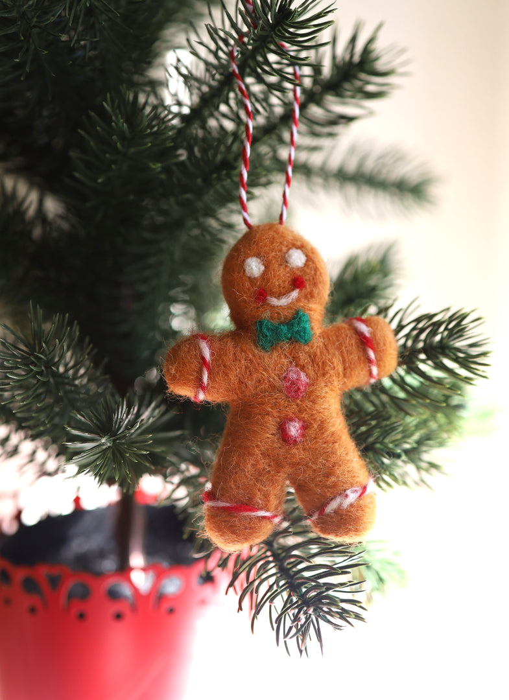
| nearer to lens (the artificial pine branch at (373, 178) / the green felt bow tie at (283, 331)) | the green felt bow tie |
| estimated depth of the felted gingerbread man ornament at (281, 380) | 0.255m |
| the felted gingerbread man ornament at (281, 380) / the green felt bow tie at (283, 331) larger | the felted gingerbread man ornament |
